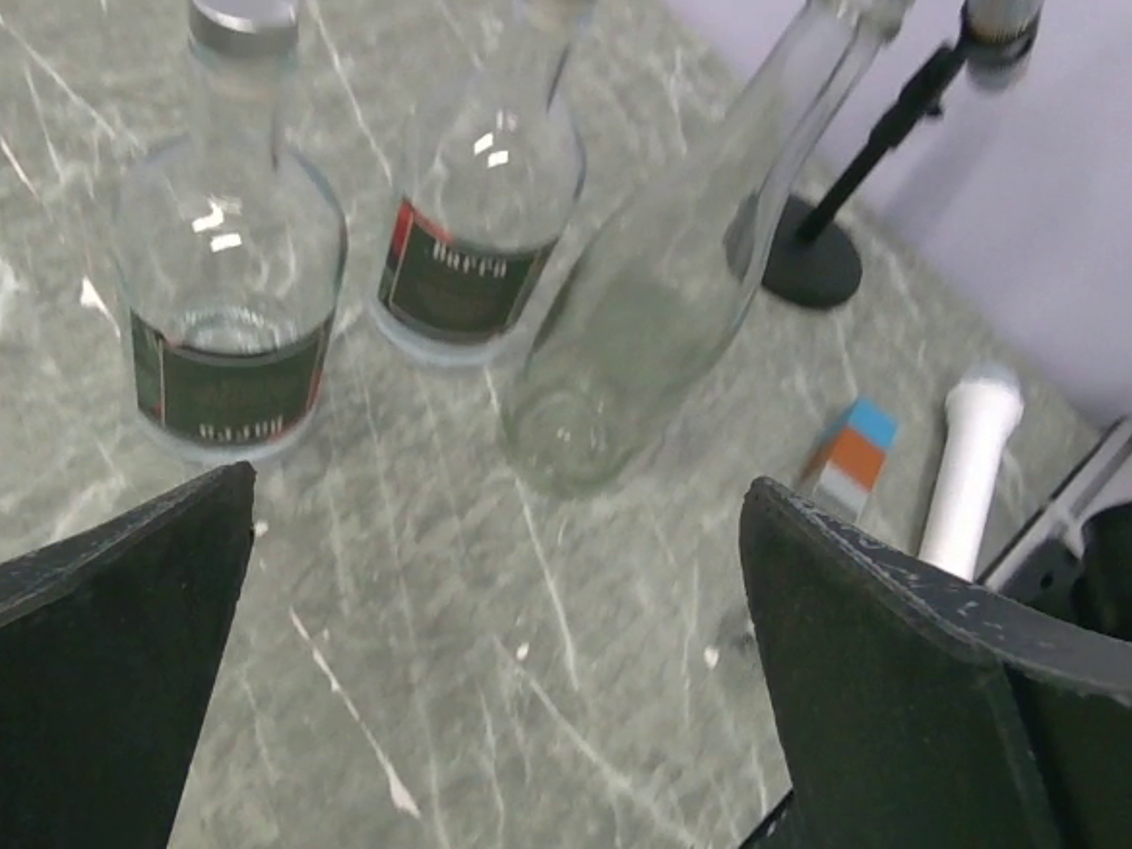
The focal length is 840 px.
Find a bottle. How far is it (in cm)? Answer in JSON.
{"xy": [487, 179], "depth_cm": 38.8}
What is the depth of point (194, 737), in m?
0.125
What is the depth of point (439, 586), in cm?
42.3
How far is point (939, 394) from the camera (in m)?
0.631
